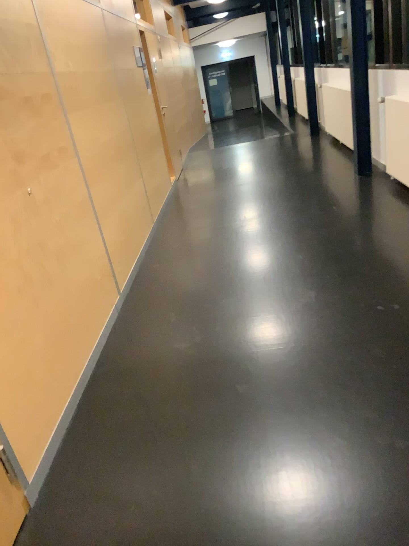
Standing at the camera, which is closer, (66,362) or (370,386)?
(370,386)

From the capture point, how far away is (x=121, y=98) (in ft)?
13.7

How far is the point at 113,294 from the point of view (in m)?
3.11

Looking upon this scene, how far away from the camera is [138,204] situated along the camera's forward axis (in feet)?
13.7

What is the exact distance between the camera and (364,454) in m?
1.67

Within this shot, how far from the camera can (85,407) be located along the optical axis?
2.24 meters

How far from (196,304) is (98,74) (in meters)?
1.95

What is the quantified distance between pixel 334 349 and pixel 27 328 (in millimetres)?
1461

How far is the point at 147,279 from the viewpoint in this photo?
11.6ft

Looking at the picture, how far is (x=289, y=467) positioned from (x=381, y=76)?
407cm

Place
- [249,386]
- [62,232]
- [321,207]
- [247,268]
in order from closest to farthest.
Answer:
[249,386]
[62,232]
[247,268]
[321,207]

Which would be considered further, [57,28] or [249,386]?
[57,28]

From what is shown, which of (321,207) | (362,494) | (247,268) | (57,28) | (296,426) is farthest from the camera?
(321,207)

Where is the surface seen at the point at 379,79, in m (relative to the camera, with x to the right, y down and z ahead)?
(1.75, -1.87, 4.48)

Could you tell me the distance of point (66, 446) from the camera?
2016 millimetres

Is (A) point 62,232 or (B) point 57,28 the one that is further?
(B) point 57,28

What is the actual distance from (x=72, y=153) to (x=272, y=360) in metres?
1.66

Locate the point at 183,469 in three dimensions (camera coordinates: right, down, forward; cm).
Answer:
(-8, 79, 177)

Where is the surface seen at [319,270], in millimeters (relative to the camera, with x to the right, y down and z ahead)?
(798, 26, 3100)

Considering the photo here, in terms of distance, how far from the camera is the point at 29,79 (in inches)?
90.7

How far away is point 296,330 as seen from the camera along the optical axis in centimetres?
250

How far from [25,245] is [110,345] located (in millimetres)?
965

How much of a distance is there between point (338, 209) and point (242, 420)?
2.73 metres
